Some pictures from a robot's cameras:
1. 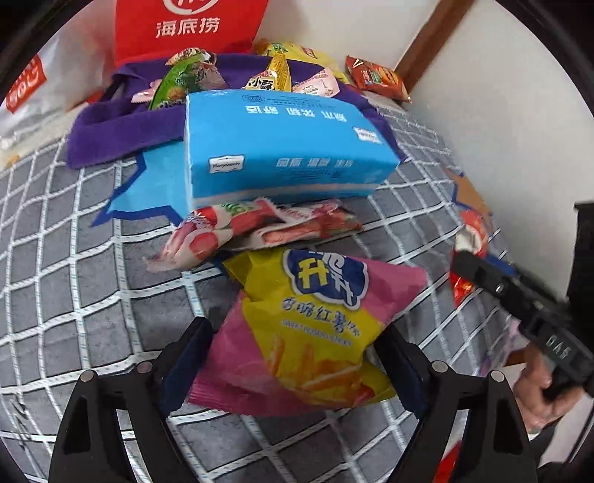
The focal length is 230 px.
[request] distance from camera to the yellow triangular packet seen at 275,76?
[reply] 0.201 metres
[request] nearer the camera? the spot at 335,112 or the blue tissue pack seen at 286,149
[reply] the blue tissue pack seen at 286,149
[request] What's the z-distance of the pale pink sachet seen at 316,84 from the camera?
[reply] 0.218 metres
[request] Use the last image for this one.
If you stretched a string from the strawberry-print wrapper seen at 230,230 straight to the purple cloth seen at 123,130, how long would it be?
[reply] 0.139 metres
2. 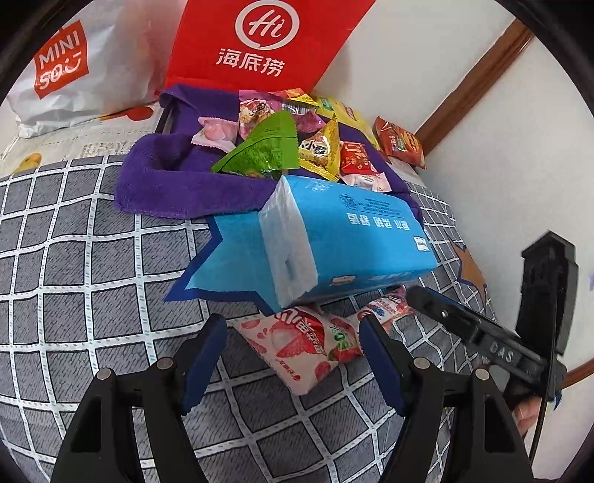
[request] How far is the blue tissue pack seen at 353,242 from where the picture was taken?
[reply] 0.149 metres
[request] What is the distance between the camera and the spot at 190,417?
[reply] 0.100 metres
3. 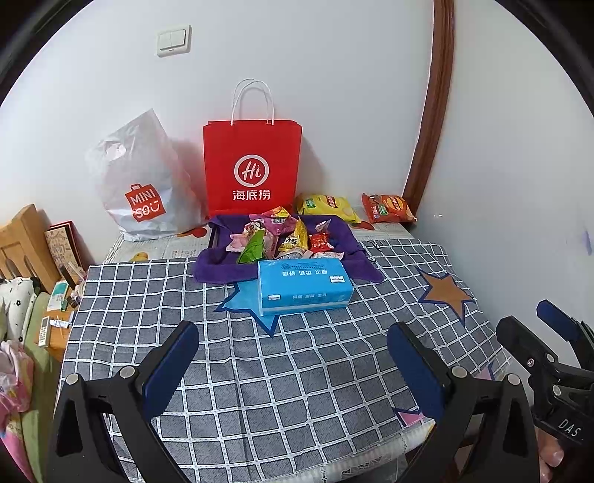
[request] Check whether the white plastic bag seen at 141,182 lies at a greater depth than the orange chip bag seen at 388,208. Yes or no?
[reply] no
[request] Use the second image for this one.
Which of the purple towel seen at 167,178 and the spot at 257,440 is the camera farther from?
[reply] the purple towel seen at 167,178
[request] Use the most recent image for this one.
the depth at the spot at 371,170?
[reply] 0.701 metres
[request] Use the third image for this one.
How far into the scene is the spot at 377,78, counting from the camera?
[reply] 0.488 metres
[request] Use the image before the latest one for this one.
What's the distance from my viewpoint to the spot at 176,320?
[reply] 0.129 metres
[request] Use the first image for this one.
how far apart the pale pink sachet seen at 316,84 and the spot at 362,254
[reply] 0.215 metres
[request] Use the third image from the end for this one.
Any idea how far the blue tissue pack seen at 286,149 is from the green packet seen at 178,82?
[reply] 0.123 metres
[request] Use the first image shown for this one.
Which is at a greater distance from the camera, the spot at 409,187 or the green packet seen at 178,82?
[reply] the spot at 409,187
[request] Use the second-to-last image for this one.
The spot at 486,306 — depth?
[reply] 0.338 metres
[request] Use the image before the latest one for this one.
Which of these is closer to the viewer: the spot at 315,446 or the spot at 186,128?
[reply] the spot at 315,446
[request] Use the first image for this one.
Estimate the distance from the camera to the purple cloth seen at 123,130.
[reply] 0.125 metres
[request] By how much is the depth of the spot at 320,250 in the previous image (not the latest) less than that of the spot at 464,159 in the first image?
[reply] 0.289 metres
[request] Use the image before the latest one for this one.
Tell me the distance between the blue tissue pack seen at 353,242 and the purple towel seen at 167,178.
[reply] 0.137 metres
